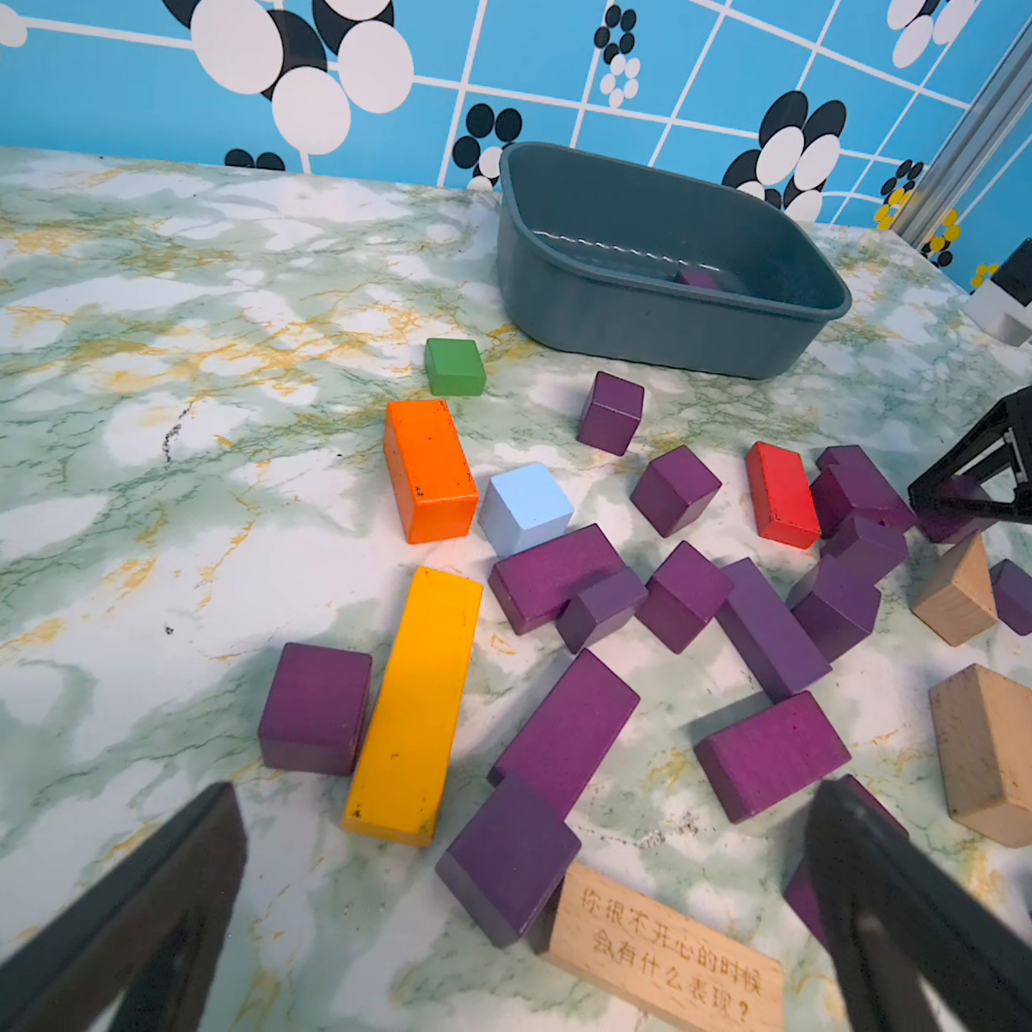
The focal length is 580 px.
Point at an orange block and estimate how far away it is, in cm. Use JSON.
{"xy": [437, 496], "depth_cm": 24.8}
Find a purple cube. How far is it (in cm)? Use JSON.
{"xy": [310, 721], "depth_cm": 18.1}
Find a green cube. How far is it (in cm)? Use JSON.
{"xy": [454, 363], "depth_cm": 33.1}
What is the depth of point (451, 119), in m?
0.470
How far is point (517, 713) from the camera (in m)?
0.229
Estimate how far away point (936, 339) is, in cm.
55.4
